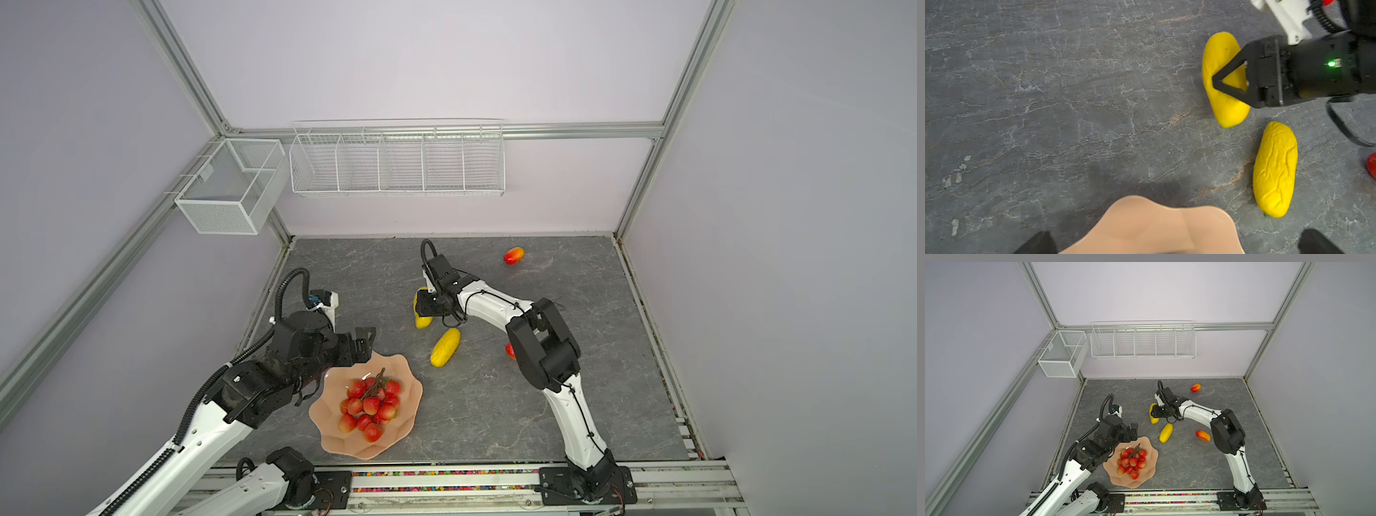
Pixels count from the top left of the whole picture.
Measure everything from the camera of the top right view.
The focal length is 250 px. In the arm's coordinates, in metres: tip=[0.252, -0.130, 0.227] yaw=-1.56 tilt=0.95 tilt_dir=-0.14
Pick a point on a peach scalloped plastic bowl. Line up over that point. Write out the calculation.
Peach scalloped plastic bowl: pixel (1139, 224)
Going straight down, the gripper lands at: (1132, 244)
Offset right in the picture ~ 0.005 m
Offset up in the picture ~ 0.018 m
Picture right, in the arm's axes = (cos(yaw), sin(yaw)) = (cos(-1.56), sin(-1.56)) = (0.011, -1.000)
Picture up, in the arm's axes = (-sin(yaw), cos(yaw)) = (1.000, 0.011)
Move = offset right * picture right + offset up * picture up = 0.005 * (0.011, -1.000) + 0.018 * (1.000, 0.011) = (0.018, -0.005) m
New position = tip + move = (0.252, -0.130) + (0.018, -0.005) = (0.270, -0.135) m
Distance to move = sqrt(0.018**2 + (-0.005)**2) = 0.019 m
Lined up already (within 0.02 m)? 0.019 < 0.02, so yes
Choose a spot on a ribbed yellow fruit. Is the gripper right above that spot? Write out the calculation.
Ribbed yellow fruit: pixel (1275, 169)
Going straight down, the gripper lands at: (1132, 244)
Offset right in the picture ~ 0.171 m
Offset up in the picture ~ 0.076 m
Picture right, in the arm's axes = (cos(yaw), sin(yaw)) = (cos(-1.56), sin(-1.56)) = (0.011, -1.000)
Picture up, in the arm's axes = (-sin(yaw), cos(yaw)) = (1.000, 0.011)
Move = offset right * picture right + offset up * picture up = 0.171 * (0.011, -1.000) + 0.076 * (1.000, 0.011) = (0.078, -0.170) m
New position = tip + move = (0.252, -0.130) + (0.078, -0.170) = (0.330, -0.300) m
Distance to move = sqrt(0.078**2 + (-0.170)**2) = 0.187 m
Lined up (within 0.02 m)? 0.187 >= 0.02, so no
